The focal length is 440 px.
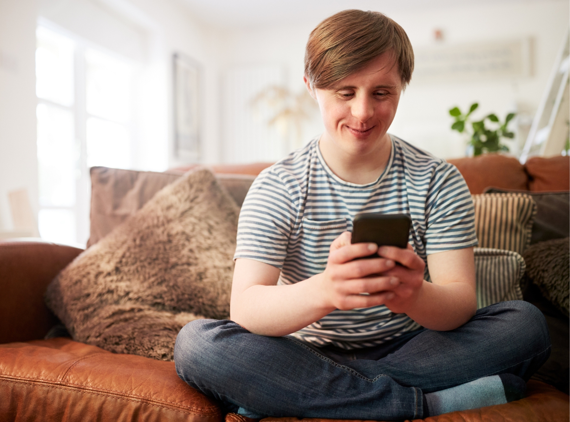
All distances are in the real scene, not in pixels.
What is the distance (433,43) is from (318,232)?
4.03 metres

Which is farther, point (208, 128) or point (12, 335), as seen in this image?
point (208, 128)

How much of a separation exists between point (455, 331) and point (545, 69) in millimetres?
4115

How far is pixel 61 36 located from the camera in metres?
3.03

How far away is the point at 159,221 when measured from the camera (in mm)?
1276

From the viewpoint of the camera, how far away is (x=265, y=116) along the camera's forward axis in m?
4.73

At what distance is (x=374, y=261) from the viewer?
1.94 feet

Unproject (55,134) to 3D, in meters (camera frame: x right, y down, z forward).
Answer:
(-1.56, -0.52, 3.02)

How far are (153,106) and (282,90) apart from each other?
50.0 inches

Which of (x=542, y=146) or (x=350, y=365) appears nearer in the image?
(x=350, y=365)

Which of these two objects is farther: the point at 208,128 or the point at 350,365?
the point at 208,128

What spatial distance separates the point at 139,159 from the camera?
159 inches

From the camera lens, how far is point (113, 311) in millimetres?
1141

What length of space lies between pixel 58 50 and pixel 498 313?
3.25 meters

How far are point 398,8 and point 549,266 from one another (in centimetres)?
385

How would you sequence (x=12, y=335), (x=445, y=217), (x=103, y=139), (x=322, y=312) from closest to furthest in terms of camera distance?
1. (x=322, y=312)
2. (x=445, y=217)
3. (x=12, y=335)
4. (x=103, y=139)

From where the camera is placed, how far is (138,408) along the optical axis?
80 cm

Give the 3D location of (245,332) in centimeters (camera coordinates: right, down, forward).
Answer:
(-7, 22, 79)

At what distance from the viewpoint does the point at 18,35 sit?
251 cm

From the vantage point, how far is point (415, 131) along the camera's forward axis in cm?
429

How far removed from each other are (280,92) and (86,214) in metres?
2.20

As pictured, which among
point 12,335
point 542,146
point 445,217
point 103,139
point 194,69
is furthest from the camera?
point 194,69

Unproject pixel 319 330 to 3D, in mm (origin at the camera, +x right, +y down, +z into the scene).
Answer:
(72, 249, 928)
